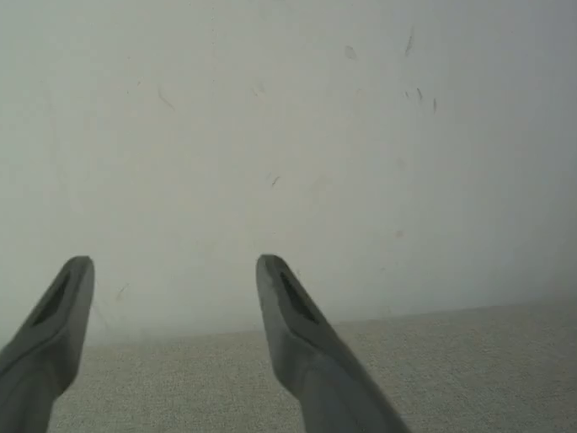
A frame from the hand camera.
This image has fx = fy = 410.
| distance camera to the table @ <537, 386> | 327 mm |
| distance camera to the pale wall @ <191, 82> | 420 mm |
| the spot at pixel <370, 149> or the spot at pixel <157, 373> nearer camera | the spot at pixel <157, 373> |
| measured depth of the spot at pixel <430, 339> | 386 mm |
